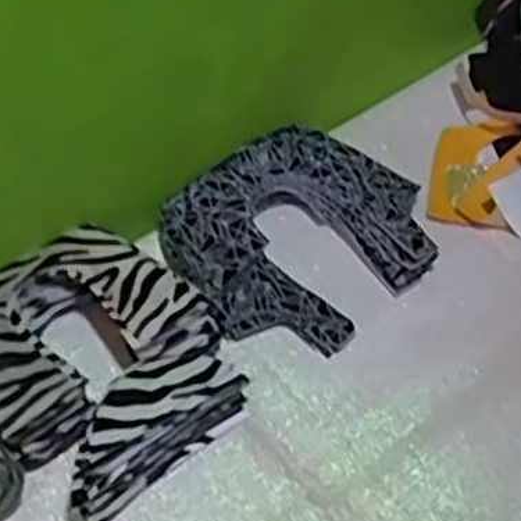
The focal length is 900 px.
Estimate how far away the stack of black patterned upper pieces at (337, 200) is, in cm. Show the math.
Endpoints: (226, 337), (417, 183)
Actual size ~ 19.8 cm
Size in pixels = sqrt((417 - 226)**2 + (337 - 183)**2) = 245 px
Distance = focal length * actual size / size in pixels = 900 * 19.8 / 245 = 72.7 cm
